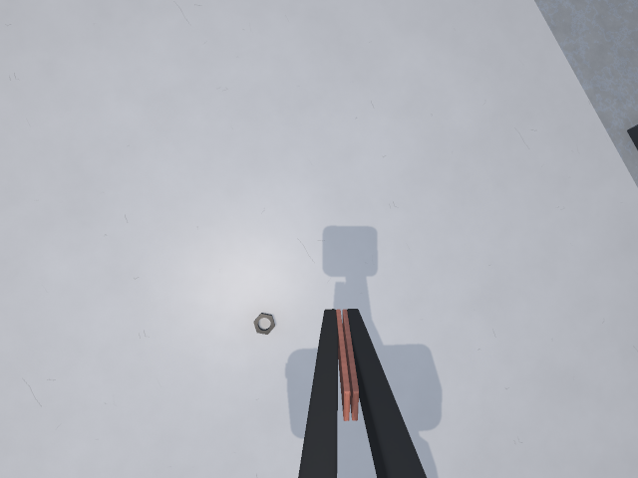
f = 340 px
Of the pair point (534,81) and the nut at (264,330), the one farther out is point (534,81).
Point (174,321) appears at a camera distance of 29 cm.
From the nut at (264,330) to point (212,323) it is 4 cm.
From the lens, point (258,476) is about 28 cm away.
